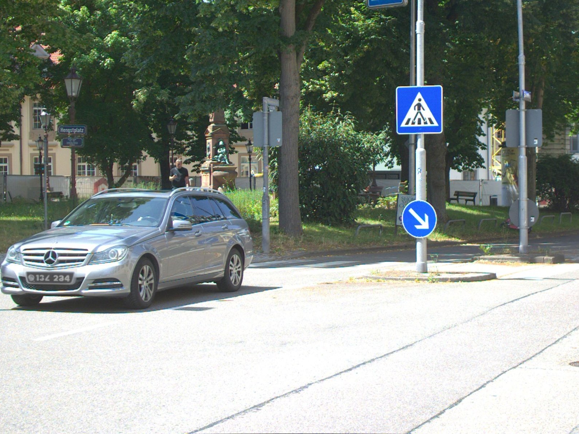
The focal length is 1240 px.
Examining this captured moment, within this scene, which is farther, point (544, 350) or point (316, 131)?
point (316, 131)

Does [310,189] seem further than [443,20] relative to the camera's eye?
No

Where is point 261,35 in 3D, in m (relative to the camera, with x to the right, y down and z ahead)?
(-0.64, -4.08, 27.98)

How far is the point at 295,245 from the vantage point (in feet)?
90.2

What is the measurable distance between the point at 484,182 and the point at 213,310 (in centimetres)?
6130

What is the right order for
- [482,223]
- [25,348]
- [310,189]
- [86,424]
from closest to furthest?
[86,424], [25,348], [310,189], [482,223]

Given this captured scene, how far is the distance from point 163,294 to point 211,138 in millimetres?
47878

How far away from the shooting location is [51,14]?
2988cm

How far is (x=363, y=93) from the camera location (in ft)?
128

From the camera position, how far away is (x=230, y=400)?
869 cm

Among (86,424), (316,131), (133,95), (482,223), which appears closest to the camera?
(86,424)

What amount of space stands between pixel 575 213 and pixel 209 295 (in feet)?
129

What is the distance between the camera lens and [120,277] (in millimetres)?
14765

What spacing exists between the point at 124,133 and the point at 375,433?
1974 inches

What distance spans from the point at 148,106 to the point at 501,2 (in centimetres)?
2294

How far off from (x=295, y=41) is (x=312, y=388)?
19361 millimetres

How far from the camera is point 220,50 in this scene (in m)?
28.0

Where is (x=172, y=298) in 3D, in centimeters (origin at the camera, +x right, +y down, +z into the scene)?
(-143, 99, 1512)

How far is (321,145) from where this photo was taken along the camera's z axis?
34.2 meters

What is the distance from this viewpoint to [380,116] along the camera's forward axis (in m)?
40.6

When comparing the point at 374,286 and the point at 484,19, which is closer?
the point at 374,286

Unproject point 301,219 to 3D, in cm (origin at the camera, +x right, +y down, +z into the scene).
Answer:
(29, 6, 2920)

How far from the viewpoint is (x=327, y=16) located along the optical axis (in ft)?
94.9
